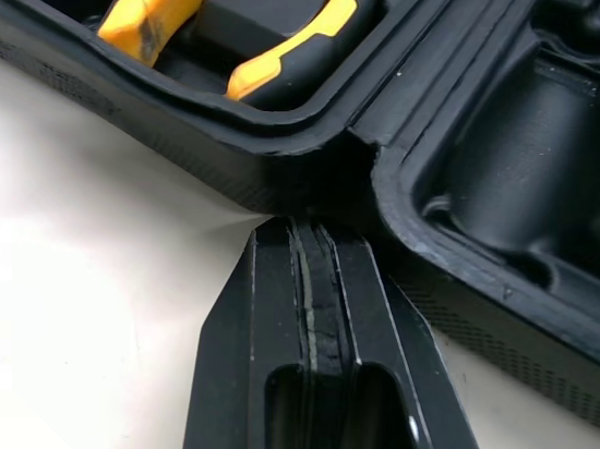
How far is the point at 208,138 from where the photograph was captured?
0.079 meters

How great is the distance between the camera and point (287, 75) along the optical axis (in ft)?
0.286

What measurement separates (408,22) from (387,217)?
0.055m

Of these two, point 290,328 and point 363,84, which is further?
point 363,84

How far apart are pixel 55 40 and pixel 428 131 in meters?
0.079

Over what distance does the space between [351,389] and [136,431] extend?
5.4 cm

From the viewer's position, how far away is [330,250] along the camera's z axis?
0.070 metres

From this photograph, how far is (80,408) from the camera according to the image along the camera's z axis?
0.088 meters

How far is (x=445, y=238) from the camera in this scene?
67 millimetres

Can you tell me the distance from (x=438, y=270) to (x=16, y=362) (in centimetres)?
9.2

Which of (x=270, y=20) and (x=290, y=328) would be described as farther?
(x=270, y=20)

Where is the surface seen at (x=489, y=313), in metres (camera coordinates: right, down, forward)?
(0.030, 0.014, 0.067)

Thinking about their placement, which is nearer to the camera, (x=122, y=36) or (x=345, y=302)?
(x=345, y=302)

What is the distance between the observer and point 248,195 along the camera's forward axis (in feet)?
0.304

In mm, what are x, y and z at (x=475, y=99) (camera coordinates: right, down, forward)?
(37, -26, 91)

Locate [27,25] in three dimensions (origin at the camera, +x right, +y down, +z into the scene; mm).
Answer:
(-59, -43, 91)

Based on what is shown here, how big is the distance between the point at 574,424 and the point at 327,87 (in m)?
0.083

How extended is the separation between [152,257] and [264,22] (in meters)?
0.063

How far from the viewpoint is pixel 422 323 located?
2.49 inches

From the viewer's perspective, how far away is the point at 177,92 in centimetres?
7.9

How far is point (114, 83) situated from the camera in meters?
0.086
